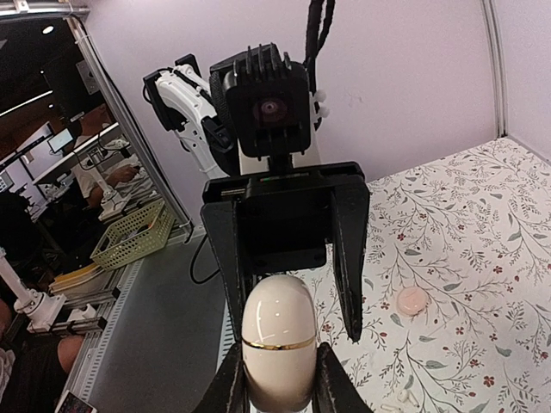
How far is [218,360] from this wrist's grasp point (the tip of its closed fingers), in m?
0.452

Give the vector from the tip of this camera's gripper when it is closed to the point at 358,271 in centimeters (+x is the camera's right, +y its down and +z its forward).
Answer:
(3.8, -2.0, 4.1)

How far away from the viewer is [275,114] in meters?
0.127

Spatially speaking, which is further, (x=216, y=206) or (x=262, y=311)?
(x=216, y=206)

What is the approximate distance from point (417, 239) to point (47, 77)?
1.047 metres

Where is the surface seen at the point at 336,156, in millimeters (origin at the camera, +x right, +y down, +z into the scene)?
(161, -132, 774)

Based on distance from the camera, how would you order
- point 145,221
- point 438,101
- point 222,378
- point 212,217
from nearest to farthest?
1. point 222,378
2. point 212,217
3. point 438,101
4. point 145,221

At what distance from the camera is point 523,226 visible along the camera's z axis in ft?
1.389

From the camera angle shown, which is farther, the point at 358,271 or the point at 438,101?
the point at 438,101

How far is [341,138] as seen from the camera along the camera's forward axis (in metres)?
0.748

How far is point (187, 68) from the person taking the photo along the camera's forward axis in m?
0.405

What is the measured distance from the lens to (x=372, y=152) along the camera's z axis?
0.767 meters

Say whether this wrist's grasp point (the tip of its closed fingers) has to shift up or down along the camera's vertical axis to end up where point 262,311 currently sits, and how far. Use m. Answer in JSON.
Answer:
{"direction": "up", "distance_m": 0.023}

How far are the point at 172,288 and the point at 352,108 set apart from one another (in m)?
0.644

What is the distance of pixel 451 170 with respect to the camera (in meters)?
0.648

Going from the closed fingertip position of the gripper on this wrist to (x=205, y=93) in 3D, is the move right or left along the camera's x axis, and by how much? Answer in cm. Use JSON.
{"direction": "left", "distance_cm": 9.3}

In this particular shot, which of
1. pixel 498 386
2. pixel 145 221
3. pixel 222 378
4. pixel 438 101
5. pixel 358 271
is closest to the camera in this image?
pixel 222 378

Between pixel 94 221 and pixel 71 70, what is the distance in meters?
3.343

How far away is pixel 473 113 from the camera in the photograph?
27.32 inches

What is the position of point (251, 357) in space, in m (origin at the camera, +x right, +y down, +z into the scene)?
(-0.007, 0.042, 0.073)

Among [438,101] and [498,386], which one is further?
[438,101]

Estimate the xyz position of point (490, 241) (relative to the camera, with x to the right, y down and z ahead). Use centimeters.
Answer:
(39.6, 6.7, 44.2)

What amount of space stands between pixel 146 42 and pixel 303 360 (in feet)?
2.502

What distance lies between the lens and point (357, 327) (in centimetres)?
12.7

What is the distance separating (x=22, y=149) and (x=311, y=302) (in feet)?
14.437

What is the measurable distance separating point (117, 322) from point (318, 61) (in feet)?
2.722

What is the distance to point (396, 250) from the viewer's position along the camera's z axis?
526 millimetres
